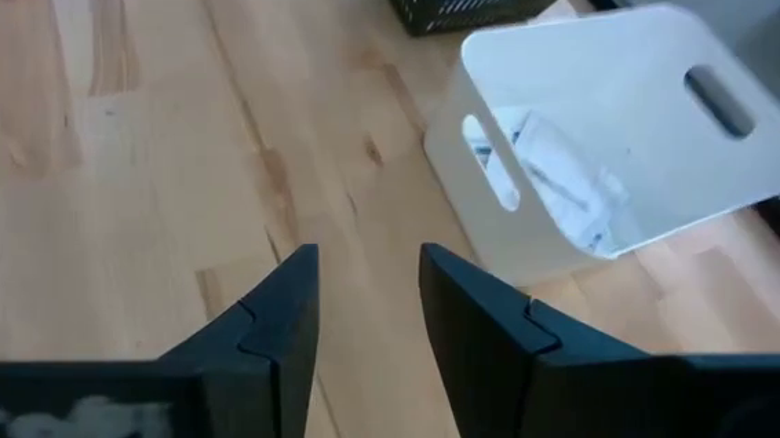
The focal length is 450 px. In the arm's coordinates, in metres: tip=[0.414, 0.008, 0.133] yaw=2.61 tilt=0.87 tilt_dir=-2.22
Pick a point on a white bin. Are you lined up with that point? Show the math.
White bin: pixel (659, 153)
Spot straight below the gripper: (319, 361)
Error right in the image ≈ 0.247 m
Error up in the image ≈ 0.149 m
Image right, in the arm's axes = (cos(yaw), sin(yaw)) = (cos(2.61), sin(2.61)) = (-0.862, 0.507)
Image up, in the arm's axes = (-sin(yaw), cos(yaw)) = (-0.507, -0.862)
Move = error right * image right + error up * image up = 0.247 * (-0.862, 0.507) + 0.149 * (-0.507, -0.862) = (-0.288, -0.003) m
Goal = tip + move = (0.414, 0.008) + (-0.288, -0.003) = (0.126, 0.005) m
Length of the move = sqrt((-0.288)^2 + (-0.003)^2) = 0.288 m
Lined up (within 0.02 m)? 0.288 >= 0.02, so no
